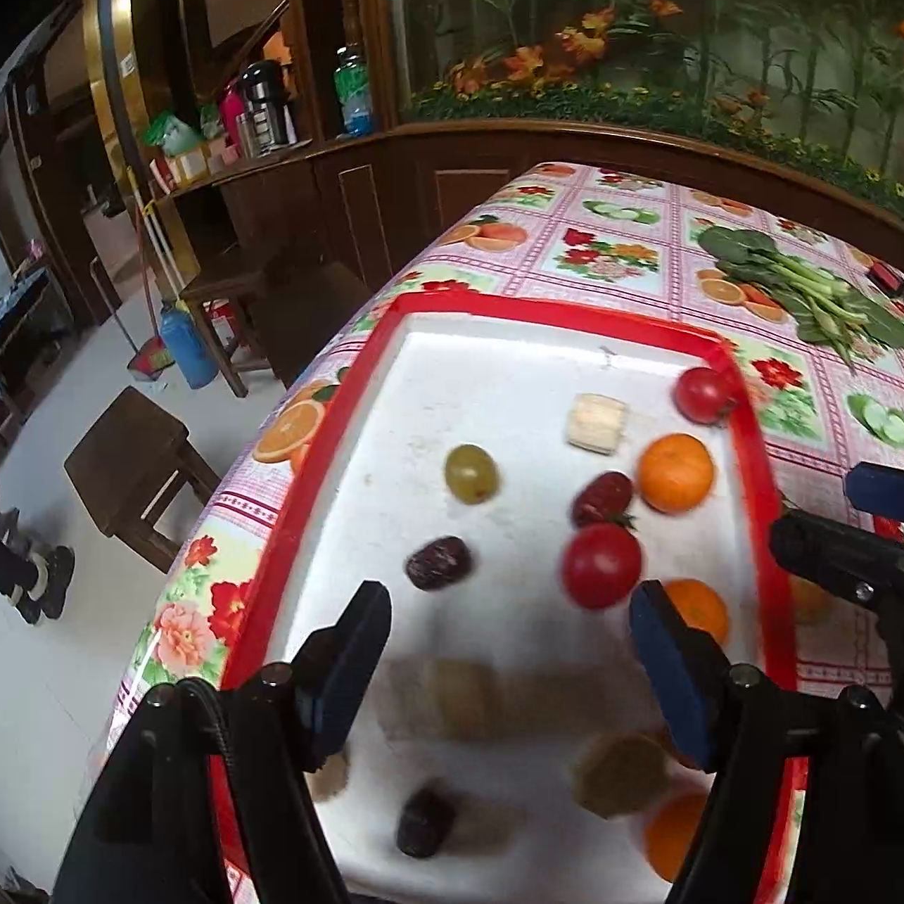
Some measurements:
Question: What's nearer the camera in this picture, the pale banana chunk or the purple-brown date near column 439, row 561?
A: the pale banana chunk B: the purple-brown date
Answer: B

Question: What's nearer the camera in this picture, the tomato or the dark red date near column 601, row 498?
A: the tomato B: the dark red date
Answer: B

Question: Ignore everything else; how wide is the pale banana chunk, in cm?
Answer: 2.7 centimetres

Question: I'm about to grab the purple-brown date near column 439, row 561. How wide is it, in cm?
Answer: 2.6 centimetres

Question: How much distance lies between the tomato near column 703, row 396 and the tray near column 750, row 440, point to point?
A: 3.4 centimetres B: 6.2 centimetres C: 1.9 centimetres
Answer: A

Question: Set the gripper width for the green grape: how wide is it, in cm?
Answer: 2.2 centimetres

